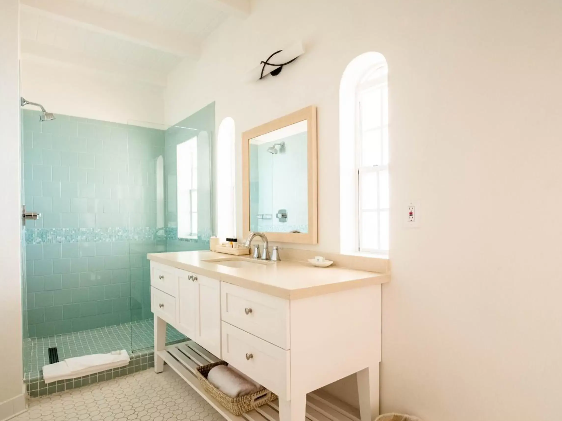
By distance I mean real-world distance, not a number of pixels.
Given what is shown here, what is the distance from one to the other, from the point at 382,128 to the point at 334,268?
0.83 m

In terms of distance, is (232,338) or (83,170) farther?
(83,170)

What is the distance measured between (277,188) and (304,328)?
1212mm

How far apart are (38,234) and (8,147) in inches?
61.4

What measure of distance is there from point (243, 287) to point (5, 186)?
1633 millimetres

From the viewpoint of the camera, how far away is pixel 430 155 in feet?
4.82

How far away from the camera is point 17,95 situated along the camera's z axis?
205 centimetres

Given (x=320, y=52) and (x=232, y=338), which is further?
(x=320, y=52)

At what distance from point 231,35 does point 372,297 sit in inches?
93.8

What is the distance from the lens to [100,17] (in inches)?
107

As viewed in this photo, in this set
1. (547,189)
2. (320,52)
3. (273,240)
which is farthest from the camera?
(273,240)

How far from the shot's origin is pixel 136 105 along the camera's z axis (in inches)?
153

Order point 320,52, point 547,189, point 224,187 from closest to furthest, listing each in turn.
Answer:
point 547,189
point 320,52
point 224,187

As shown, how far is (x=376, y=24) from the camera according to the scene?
5.58 ft

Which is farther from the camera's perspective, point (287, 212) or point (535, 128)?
point (287, 212)

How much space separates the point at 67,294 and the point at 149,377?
146cm

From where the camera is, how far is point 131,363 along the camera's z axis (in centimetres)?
254

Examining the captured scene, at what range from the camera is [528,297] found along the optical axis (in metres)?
1.18

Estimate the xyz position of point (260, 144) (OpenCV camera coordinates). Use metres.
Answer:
(-0.15, -0.49, 2.50)

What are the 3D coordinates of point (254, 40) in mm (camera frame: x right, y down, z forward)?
(-201, -1270, 2551)

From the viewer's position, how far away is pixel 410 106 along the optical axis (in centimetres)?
155

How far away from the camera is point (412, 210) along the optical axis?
5.02 feet

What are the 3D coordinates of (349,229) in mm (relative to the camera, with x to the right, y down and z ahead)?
(392, 115, 1918)
